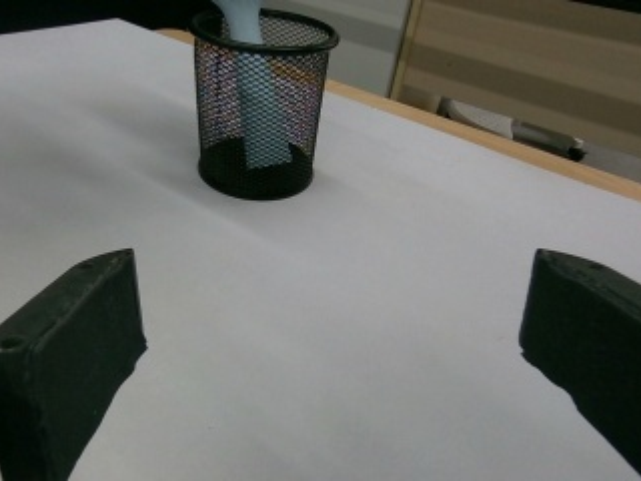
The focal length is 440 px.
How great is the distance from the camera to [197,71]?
25.4cm

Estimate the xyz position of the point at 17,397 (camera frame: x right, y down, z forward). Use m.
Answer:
(-0.042, 0.022, 0.058)

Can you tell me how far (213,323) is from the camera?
0.659 feet

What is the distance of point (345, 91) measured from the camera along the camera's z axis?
52.9cm

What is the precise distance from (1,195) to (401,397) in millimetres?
254

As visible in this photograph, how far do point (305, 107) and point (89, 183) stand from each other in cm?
14.8

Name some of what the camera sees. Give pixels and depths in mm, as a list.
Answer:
- cup [299, 99]: 256 mm
- handle [253, 111]: 251 mm

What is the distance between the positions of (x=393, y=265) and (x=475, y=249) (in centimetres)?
6.0

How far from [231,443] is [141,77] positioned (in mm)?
393

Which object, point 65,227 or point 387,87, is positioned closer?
point 65,227

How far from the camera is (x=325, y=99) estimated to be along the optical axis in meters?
0.448

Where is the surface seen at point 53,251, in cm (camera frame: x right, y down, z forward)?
(-14.1, 0.6, 22.0)

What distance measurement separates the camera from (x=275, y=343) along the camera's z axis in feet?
0.649

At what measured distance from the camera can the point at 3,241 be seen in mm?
221

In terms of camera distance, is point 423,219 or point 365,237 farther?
point 423,219

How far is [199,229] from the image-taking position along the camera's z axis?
0.830 ft

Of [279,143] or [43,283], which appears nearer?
[43,283]

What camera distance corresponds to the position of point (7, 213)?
23.8 centimetres
